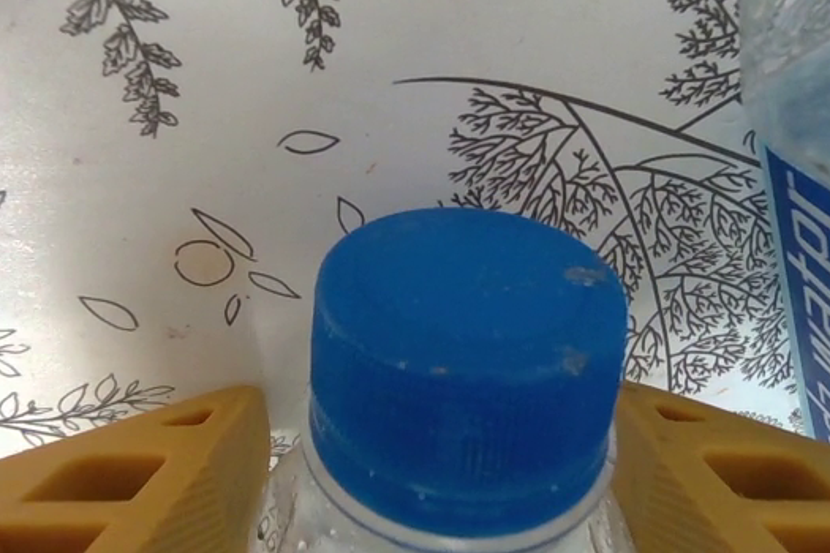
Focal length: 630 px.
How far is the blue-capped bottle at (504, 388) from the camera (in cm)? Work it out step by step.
Real size ≈ 3.4 cm
Edge pixels: (310, 388), (617, 388)
Apparent size = 617 - 310 = 307 px
Depth = focal length * real size / apparent size = 630 * 3.4 / 307 = 7.0 cm
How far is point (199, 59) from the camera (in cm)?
6.7
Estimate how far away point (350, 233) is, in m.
0.079
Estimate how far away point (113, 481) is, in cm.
7.2
